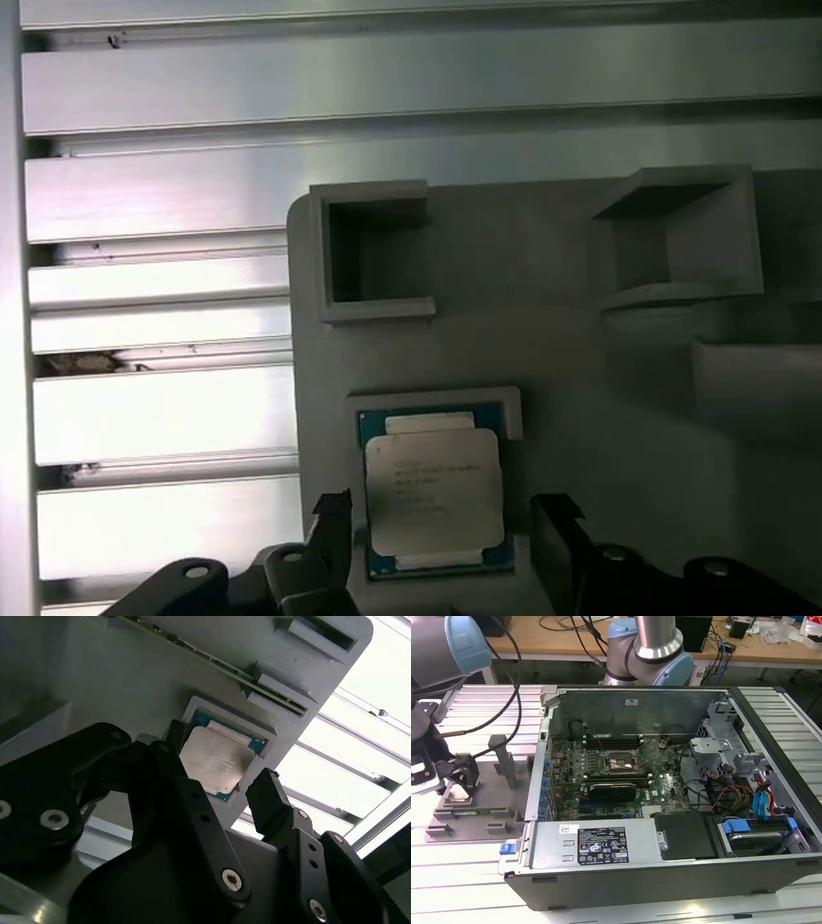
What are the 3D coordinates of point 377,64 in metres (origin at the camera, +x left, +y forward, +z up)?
(0.013, 0.191, 0.090)

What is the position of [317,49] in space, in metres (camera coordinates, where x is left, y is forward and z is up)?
(0.035, 0.191, 0.096)

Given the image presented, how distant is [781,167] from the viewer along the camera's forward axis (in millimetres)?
192

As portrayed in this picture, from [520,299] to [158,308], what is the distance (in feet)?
0.427

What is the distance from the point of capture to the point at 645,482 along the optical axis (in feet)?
0.590

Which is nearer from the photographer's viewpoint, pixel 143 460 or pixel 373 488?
pixel 373 488

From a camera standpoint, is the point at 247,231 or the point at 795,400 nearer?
the point at 795,400

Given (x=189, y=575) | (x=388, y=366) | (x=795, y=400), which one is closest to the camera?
(x=189, y=575)

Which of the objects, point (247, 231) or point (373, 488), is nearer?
point (373, 488)

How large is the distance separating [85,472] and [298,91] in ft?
0.519

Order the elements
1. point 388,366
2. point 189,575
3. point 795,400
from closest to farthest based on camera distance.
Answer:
point 189,575, point 795,400, point 388,366

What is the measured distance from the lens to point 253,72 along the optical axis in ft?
0.623

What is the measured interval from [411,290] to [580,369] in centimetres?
6.5

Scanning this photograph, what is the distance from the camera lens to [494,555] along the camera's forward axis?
0.542 feet

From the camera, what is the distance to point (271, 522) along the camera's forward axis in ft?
0.595

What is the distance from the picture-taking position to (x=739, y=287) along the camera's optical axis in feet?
0.474

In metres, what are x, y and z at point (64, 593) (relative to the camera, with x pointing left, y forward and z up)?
(0.123, 0.181, -0.102)

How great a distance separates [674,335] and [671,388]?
0.019 m

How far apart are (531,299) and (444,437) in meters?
0.057

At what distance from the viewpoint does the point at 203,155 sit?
18.8 centimetres

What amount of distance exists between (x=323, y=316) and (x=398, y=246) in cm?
5.1

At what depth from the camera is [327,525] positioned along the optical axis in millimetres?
124

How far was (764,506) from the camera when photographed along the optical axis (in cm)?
18.1
